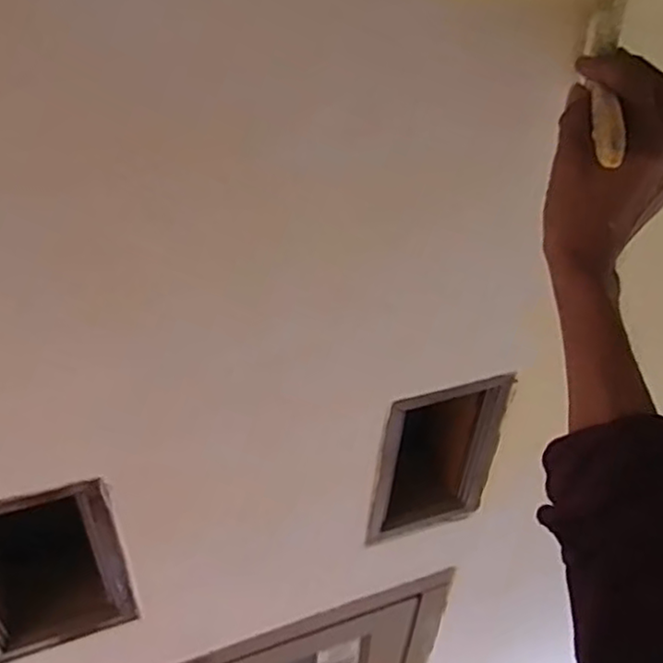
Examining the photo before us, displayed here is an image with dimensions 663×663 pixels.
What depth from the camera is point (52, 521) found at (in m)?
0.760

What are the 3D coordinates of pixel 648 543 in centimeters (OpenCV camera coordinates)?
(16.3, 10.9, 33.6)

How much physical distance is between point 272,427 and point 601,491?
1.095 feet

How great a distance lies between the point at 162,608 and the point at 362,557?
0.249 meters

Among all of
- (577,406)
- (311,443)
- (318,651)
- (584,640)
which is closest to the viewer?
(584,640)

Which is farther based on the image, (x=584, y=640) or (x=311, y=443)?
(x=311, y=443)

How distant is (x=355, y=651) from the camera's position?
102.6 cm

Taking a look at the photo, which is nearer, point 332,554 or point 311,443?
point 311,443

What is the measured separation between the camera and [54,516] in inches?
29.86

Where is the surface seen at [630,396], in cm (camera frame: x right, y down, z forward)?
(18.2, 4.0, 40.1)

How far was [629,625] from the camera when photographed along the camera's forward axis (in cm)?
32.4

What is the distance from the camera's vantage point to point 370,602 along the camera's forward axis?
3.025 ft

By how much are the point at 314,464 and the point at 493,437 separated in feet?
0.772

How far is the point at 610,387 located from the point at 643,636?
14.5cm

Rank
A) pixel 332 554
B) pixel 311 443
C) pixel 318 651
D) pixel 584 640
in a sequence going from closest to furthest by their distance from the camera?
pixel 584 640
pixel 311 443
pixel 332 554
pixel 318 651

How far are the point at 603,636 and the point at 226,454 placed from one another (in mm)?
384

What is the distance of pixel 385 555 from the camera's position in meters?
0.847

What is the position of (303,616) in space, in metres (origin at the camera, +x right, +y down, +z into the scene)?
(-0.037, 0.381, 0.870)

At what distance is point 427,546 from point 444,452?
0.152 m

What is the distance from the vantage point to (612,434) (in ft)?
1.191

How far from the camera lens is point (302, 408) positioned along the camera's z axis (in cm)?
62.3

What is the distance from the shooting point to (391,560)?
34.01 inches
